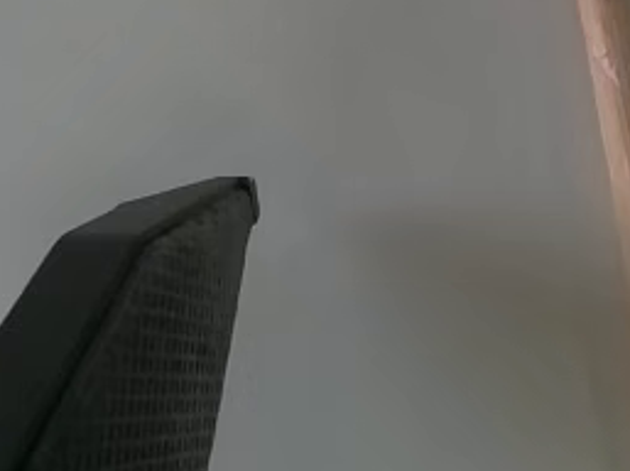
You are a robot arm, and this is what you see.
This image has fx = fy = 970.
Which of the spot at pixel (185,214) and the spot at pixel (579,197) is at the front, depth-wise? the spot at pixel (185,214)
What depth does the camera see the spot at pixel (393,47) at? 12.3 cm
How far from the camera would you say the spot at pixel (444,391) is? 11.8 cm
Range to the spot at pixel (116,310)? 7.3 cm
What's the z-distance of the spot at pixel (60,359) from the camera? 6.9 cm
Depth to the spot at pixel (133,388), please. 7.5 cm
